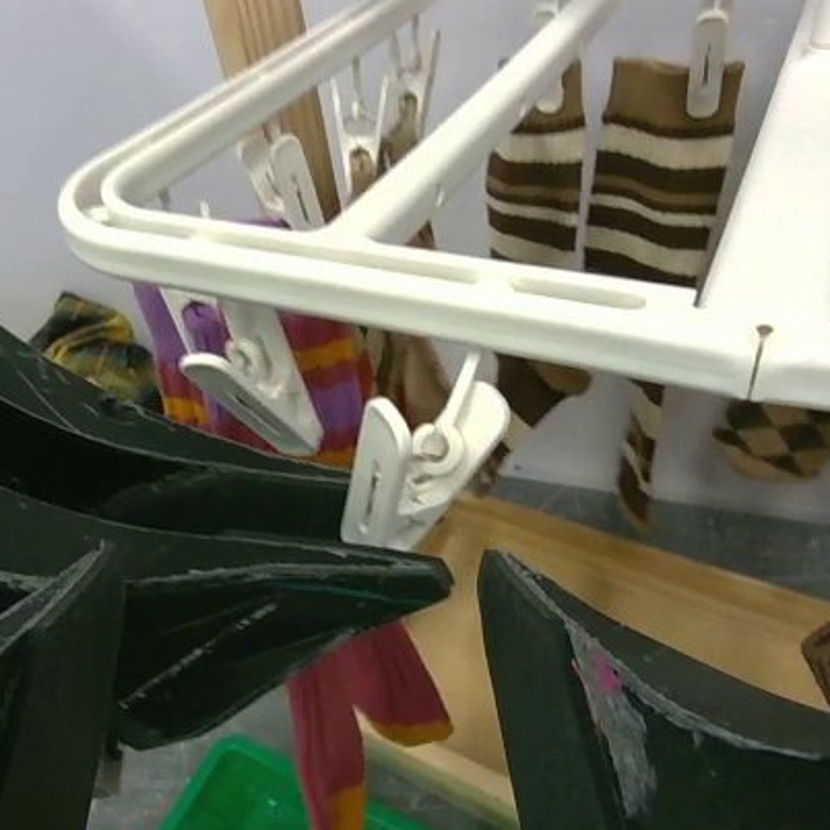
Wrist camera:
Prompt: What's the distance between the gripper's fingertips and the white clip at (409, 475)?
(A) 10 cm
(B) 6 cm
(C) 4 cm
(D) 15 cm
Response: C

